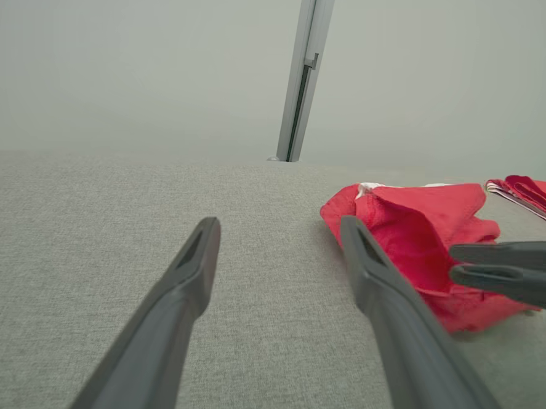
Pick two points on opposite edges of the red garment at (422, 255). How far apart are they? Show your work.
Real span ~ 12.2 cm
Edge pixels: (396, 188), (453, 331)
Span in the image = sqrt((453 - 396)**2 + (331 - 188)**2) = 154 px
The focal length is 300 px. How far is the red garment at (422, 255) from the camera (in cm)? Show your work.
Depth = focal length * real span / span in the image = 300 * 12.2 / 154 = 23.8 cm
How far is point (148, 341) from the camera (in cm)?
6.1
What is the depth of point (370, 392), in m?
0.186
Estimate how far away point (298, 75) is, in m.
0.711
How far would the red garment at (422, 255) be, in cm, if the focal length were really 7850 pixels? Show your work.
Depth = focal length * real span / span in the image = 7850 * 12.2 / 154 = 621.9 cm
